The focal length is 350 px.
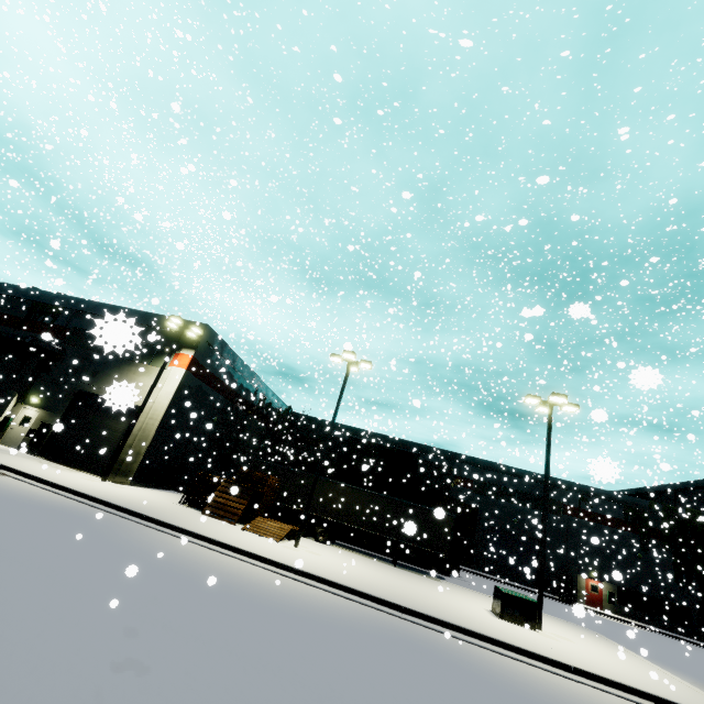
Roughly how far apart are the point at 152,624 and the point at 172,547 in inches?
233

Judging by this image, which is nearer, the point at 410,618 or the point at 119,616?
the point at 119,616

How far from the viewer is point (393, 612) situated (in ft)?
36.4

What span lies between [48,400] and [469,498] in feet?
125

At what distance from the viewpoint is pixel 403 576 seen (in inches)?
686

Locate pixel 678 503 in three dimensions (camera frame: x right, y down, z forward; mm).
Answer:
(40740, 18893, 43969)

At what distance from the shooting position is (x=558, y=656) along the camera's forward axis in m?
11.0

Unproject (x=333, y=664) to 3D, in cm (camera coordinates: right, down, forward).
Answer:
(-33, 578, 650)

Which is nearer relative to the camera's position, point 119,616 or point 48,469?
point 119,616

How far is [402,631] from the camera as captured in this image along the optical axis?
9641 mm

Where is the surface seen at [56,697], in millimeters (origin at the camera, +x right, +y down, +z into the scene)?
(-3184, 3730, 3795)

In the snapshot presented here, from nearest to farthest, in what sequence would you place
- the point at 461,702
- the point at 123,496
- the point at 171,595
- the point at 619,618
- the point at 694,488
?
the point at 461,702 → the point at 171,595 → the point at 123,496 → the point at 619,618 → the point at 694,488

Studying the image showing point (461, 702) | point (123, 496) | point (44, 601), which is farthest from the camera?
point (123, 496)

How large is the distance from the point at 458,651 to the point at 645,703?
17.5 feet

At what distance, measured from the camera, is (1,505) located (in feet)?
33.3

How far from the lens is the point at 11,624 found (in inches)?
190

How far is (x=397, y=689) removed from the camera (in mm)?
6305

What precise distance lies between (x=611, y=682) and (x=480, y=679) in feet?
17.7

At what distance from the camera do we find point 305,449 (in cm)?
4228

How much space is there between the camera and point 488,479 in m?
38.6

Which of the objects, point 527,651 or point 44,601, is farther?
point 527,651

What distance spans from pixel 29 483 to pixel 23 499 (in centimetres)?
351

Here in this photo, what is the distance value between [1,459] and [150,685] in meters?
18.2
